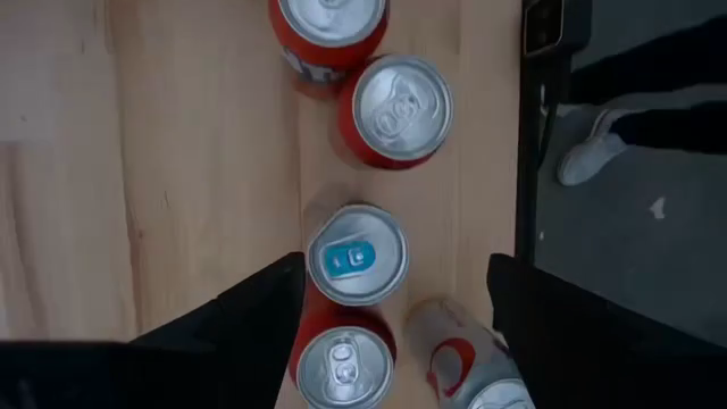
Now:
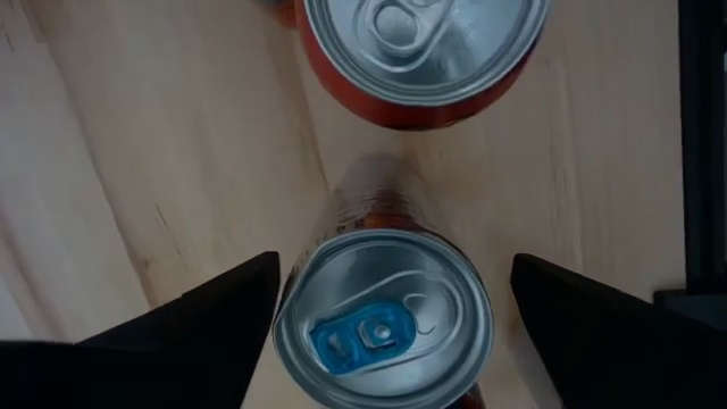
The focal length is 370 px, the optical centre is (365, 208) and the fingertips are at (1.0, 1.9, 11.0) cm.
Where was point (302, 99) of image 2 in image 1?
[296, 136]
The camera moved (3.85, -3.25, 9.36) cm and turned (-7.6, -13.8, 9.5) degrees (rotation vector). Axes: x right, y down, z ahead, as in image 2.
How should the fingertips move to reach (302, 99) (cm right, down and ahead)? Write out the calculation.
Same point in image 1: (296, 136)
Lens distortion: small
Corrected for the turn = (296, 136) rotated by (7.6, 13.8, -9.5) degrees = (370, 91)
Parallax in x = 370 − 302 = 68 px
Pixels from centre = 370 − 365 = 5 px
Depth = (focal length × move right − pixels from centre × move ahead) ÷ parallax = (370 × 3.85 − 5 × 9.36) ÷ 68 = (1424.5 − 46.8) ÷ 68 = 1377.7 ÷ 68 = 20.3 cm
Right of the camera = (x − centre x) × depth ÷ focal length = (302 − 365) × 20.3 ÷ 370 = -3.5 cm
Down from the camera = (y − centre y) × depth ÷ focal length = (99 − 208) × 20.3 ÷ 370 = -6.0 cm
Offset = (right, down, depth) − fingertips = (-3.5, -6.0, 20.3) − (1.0, 1.9, 11.0) = (-4.5, -7.9, 9.3) cm
Between the fingers? no
